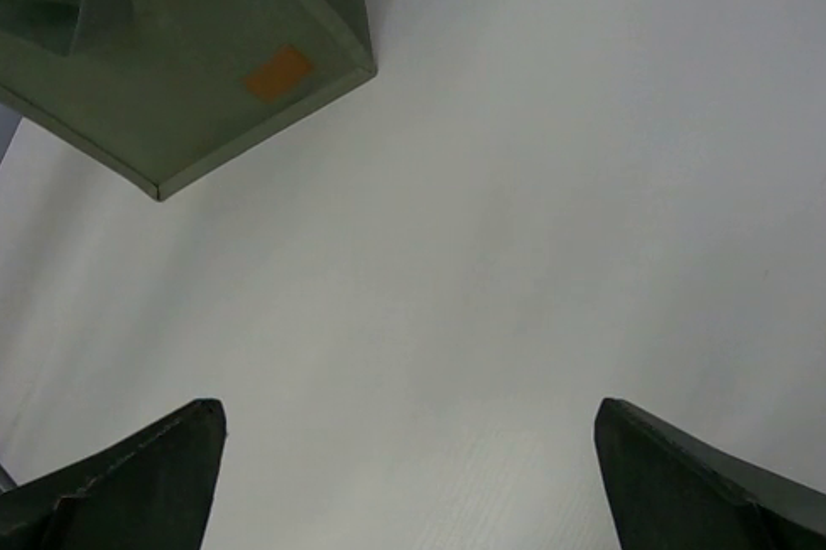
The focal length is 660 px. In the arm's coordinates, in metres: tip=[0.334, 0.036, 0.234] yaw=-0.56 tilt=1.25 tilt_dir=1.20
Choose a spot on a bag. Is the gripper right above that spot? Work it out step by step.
Bag: pixel (163, 43)
Going straight down, the gripper lands at: (635, 489)
Error right in the picture ≈ -0.260 m
Error up in the picture ≈ 0.311 m
Picture right, in the arm's axes = (cos(yaw), sin(yaw)) = (cos(-0.56), sin(-0.56)) = (0.847, -0.531)
Picture up, in the arm's axes = (-sin(yaw), cos(yaw)) = (0.531, 0.847)
Move = error right × picture right + error up × picture up = -0.260 × (0.847, -0.531) + 0.311 × (0.531, 0.847) = (-0.055, 0.401) m
Target = tip + move = (0.334, 0.036) + (-0.055, 0.401) = (0.279, 0.437) m
Distance to move = √((-0.055)² + 0.401²) = 0.405 m
Lined up (within 0.02 m)? 0.405 ≥ 0.02, so no
